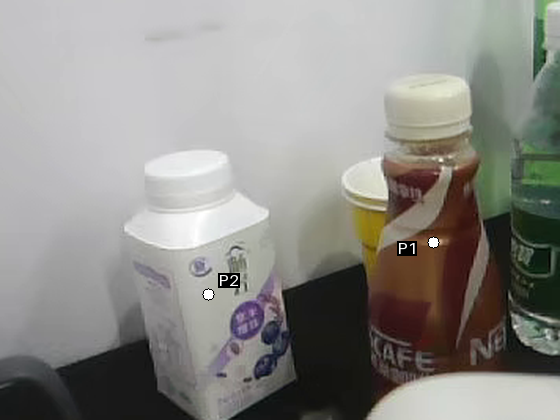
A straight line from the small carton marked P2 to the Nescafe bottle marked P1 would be 11 centimetres long.
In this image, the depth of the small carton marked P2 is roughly 34 centimetres.
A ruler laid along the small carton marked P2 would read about 12 centimetres.
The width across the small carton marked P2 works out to 7 centimetres.
